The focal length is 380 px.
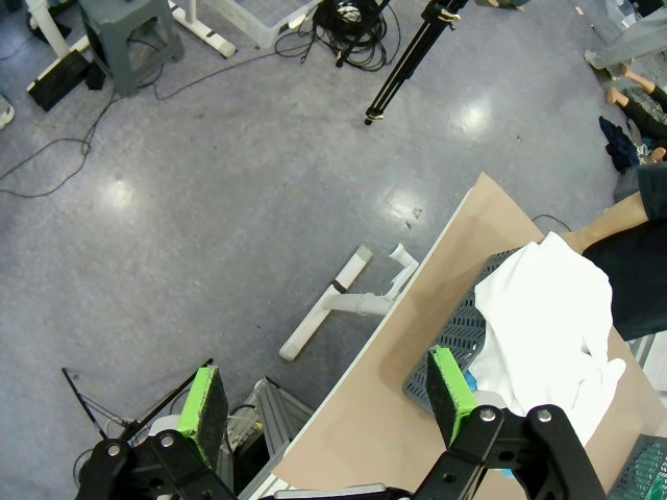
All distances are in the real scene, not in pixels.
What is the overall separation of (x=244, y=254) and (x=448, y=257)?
0.93 metres

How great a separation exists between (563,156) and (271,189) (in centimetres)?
166.2

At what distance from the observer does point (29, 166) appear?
1.16m

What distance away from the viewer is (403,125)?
1.58 m

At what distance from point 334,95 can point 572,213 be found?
1.46 meters

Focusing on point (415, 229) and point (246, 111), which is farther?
point (415, 229)

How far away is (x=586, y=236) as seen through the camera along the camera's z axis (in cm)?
85.4

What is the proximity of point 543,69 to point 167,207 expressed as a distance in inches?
88.93

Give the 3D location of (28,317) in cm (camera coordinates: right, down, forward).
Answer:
(-119.4, 24.8, 111.6)

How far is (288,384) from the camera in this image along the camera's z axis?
4.443 feet

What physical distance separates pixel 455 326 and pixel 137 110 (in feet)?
4.64

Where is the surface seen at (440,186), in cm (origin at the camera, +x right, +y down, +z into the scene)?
(47.0, -29.4, 159.4)

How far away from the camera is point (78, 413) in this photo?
113.7 cm

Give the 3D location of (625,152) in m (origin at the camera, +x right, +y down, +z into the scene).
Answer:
(1.994, -0.691, 1.947)

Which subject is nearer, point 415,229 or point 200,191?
point 200,191

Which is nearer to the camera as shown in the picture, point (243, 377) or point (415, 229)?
point (243, 377)

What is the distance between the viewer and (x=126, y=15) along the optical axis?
0.92 meters

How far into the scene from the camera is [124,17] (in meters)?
0.92

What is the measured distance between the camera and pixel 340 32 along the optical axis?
152.8 cm

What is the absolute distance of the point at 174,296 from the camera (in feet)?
4.20

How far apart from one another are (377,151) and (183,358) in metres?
1.12
